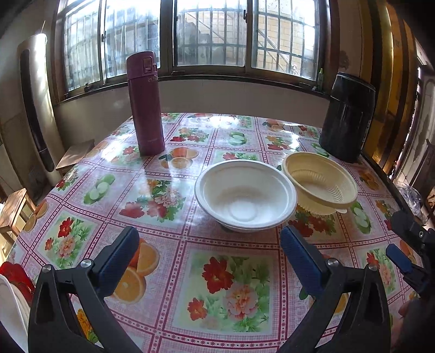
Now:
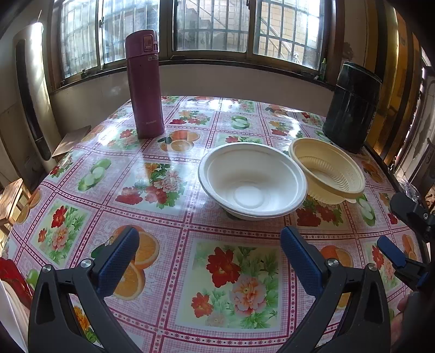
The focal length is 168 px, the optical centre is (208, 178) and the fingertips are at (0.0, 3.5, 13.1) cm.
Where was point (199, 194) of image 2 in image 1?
[197, 209]
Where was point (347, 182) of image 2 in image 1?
[341, 193]
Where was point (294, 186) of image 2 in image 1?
[285, 199]
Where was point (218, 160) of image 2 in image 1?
[214, 177]
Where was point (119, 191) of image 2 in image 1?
[122, 205]
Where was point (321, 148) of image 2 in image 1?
[314, 161]
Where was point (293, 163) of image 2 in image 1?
[285, 178]
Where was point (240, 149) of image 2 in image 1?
[235, 166]
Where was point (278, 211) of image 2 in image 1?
[270, 222]
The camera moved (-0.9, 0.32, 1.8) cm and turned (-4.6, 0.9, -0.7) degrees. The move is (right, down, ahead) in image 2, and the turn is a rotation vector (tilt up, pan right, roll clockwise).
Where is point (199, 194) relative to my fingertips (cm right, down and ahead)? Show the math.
Same point in image 1: (197, 209)
Lens distortion: small
With the camera's turn undone = (197, 209) rotated by (4.6, -0.9, 0.7) degrees = (194, 195)
Disparity in x = 194 − 199 = -5 px, too small to triangulate
Estimated depth ≈ 22.4 cm
Right of the camera ≈ -1.2 cm
Down from the camera ≈ 2.3 cm
From the fingertips = (right, down, depth) − fingertips = (-1.2, 2.3, 22.4) − (0.0, 3.5, 13.1) = (-1.2, -1.2, 9.3) cm
Is that point where the fingertips would close? no
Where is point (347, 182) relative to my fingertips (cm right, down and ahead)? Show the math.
Same point in image 1: (341, 193)
Lens distortion: too large to triangulate
Estimated depth ≈ 22.1 cm
Right of the camera ≈ 24.5 cm
Down from the camera ≈ 0.9 cm
From the fingertips = (right, down, depth) − fingertips = (24.5, 0.9, 22.1) − (0.0, 3.5, 13.1) = (24.5, -2.6, 9.0) cm
Is that point where the fingertips would close? no
